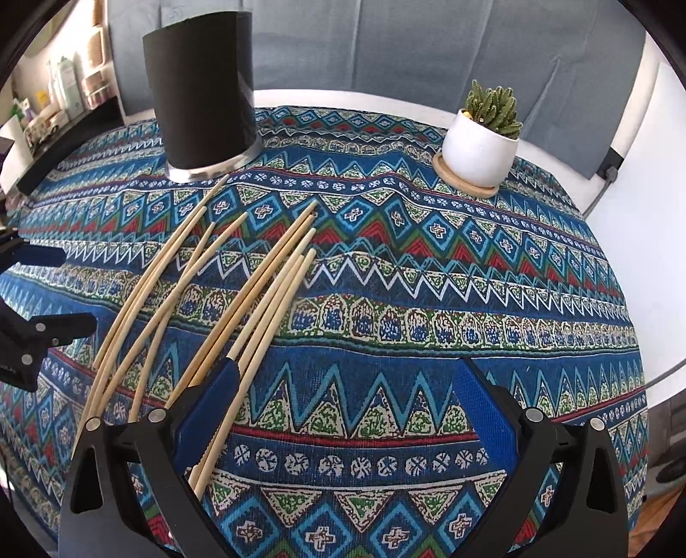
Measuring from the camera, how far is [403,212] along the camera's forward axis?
0.206 m

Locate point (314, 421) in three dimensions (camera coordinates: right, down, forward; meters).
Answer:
(-0.014, 0.067, 0.119)

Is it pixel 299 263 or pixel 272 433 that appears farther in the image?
pixel 299 263

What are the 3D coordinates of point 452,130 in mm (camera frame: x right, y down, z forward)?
(113, -160, 221)

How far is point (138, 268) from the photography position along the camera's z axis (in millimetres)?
156

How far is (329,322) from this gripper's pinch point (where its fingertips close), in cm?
2.7

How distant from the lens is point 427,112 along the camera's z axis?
39.3cm

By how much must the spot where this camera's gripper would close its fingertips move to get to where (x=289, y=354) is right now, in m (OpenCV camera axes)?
(-0.030, 0.001, 0.009)

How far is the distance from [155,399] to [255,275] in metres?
0.101

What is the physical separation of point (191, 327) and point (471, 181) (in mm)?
280

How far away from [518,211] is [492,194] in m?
0.040

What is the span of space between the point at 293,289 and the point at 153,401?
0.111 metres

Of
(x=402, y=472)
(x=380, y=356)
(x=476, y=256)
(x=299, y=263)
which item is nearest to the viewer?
(x=402, y=472)

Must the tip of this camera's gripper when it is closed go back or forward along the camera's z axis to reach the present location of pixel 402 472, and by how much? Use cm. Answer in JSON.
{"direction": "back", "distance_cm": 2.2}

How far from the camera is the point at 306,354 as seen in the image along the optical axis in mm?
139

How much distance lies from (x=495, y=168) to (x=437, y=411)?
0.228 m

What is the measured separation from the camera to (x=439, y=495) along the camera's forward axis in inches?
3.90

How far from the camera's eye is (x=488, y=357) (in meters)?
0.146

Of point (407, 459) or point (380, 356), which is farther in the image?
point (380, 356)

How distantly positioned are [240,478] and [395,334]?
11.8 cm

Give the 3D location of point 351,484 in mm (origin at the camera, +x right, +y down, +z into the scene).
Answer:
(5, 97, 103)

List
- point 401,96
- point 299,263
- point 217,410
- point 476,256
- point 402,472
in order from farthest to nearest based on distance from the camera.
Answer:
point 401,96, point 476,256, point 299,263, point 402,472, point 217,410

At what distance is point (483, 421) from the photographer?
0.075 m

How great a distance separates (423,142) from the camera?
294 millimetres

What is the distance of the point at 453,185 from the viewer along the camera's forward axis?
0.790ft

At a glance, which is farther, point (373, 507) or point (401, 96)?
point (401, 96)

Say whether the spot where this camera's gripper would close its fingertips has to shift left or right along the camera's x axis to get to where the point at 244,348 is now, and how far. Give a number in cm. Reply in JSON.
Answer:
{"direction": "left", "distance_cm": 5.5}
